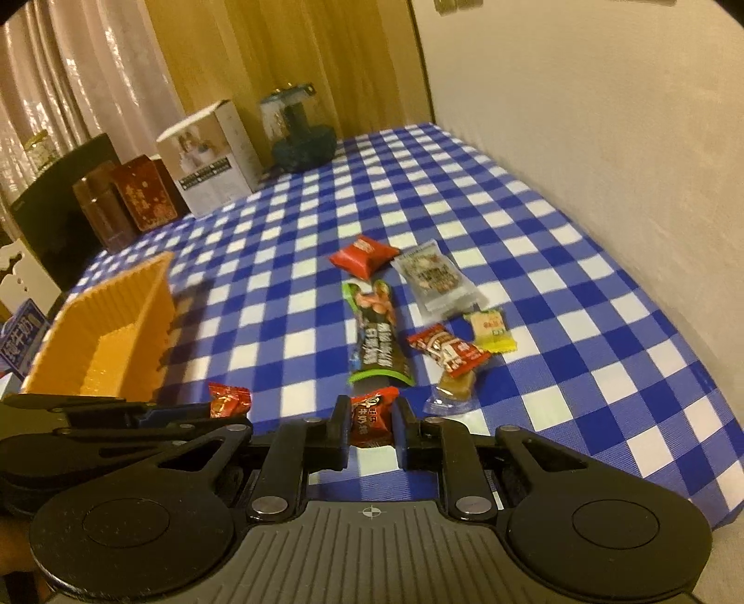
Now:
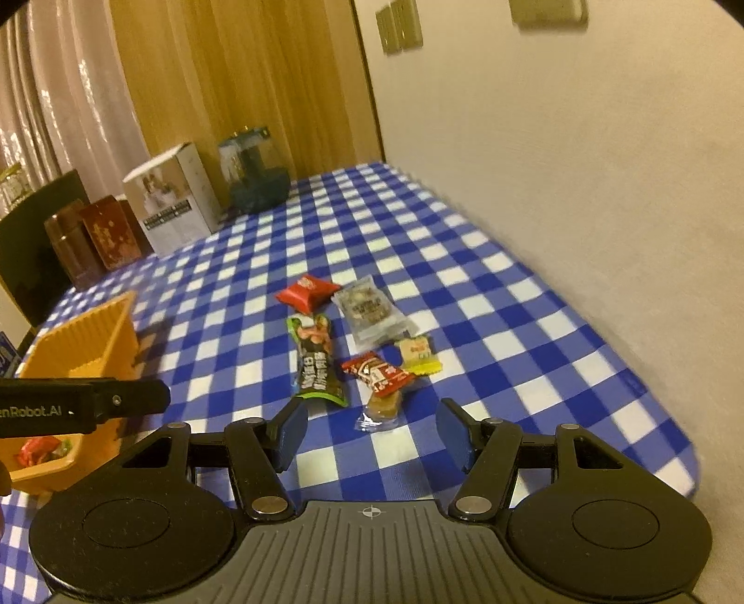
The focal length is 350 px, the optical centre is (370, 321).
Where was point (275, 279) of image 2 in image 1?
[325, 240]
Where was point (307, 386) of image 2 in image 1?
[370, 361]
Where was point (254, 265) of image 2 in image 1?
[301, 225]
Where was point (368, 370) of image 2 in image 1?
[438, 345]
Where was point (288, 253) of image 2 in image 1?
[339, 214]
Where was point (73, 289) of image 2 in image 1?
[104, 252]
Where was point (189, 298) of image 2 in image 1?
[230, 259]
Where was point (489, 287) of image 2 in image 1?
[559, 261]
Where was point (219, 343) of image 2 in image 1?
[265, 309]
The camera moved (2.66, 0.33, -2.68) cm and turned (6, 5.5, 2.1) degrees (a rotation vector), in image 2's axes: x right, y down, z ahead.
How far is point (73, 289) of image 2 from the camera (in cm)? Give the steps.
Same point in image 1: (104, 252)
Lens distortion: too large to triangulate
Depth by eye ≈ 61.7 cm
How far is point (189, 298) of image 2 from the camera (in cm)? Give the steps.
Same point in image 1: (230, 259)
Lens distortion: too large to triangulate
Depth by eye ≈ 44.6 cm
